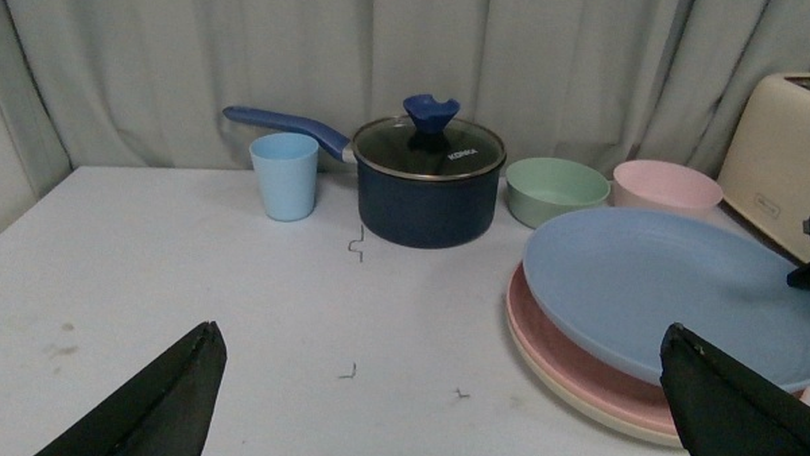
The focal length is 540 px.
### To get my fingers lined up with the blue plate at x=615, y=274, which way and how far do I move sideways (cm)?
20.3 cm right

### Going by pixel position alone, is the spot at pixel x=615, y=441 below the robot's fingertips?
yes

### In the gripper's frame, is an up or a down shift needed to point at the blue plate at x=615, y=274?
down

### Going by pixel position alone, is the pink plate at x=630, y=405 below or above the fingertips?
below

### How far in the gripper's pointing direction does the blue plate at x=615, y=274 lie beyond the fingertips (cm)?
about 31.5 cm

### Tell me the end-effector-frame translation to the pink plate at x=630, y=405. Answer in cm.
16.3 cm right, 23.0 cm down and 17.6 cm forward

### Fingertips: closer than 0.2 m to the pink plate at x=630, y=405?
no

